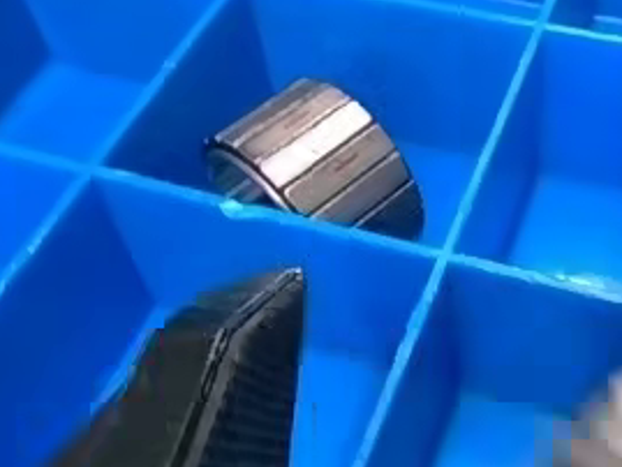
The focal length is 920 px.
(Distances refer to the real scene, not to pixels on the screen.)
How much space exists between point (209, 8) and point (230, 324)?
0.10m

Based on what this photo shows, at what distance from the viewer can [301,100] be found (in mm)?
149

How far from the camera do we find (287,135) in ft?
0.47

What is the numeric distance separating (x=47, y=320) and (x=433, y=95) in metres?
0.07

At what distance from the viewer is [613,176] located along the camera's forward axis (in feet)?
0.52

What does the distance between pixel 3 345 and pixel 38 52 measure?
86 mm

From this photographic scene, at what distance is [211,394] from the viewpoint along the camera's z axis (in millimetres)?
75

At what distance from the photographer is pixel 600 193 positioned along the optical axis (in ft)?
0.53

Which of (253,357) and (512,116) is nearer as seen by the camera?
(253,357)

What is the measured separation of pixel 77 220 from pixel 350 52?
5.7 cm

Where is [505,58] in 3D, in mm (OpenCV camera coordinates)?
(33, -29, 148)

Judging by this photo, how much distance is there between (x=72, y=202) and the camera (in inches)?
5.31

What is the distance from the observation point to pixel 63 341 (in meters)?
0.14

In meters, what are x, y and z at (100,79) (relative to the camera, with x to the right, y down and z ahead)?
(-0.043, -0.032, 0.195)

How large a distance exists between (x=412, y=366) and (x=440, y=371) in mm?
15

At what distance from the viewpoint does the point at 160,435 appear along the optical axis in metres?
0.07

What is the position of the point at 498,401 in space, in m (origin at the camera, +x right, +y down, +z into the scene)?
(0.030, 0.027, 0.140)

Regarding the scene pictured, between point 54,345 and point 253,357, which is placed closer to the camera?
point 253,357

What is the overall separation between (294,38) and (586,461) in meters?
0.10

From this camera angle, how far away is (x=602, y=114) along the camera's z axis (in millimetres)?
148
